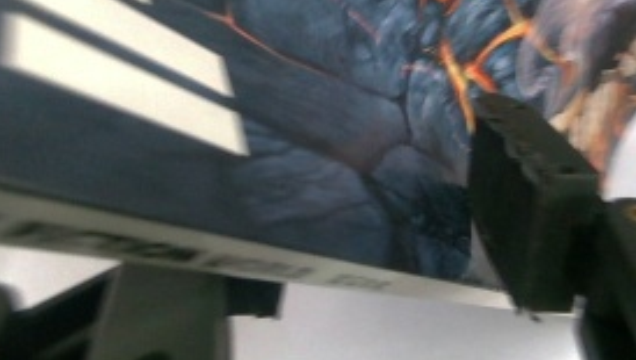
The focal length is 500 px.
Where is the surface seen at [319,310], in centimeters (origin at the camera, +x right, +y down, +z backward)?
(0.1, 4.8, -19.1)

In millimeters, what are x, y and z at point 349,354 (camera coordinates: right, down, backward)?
(12, 63, -187)

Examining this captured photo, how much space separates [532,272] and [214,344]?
5.3 centimetres

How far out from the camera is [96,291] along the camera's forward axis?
0.072 meters

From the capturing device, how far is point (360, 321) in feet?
0.627

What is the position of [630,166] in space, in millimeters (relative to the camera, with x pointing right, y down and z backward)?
(152, -7, -234)

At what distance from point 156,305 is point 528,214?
0.183 feet

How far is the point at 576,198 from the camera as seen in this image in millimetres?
75

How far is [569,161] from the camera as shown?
0.079 m

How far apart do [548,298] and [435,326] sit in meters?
0.116

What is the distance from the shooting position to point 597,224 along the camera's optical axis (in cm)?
7.5

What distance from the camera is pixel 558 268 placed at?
8.1cm

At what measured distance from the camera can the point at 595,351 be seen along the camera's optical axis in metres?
0.075

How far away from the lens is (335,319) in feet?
0.626

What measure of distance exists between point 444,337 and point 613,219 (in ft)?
0.435

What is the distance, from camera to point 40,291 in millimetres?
181
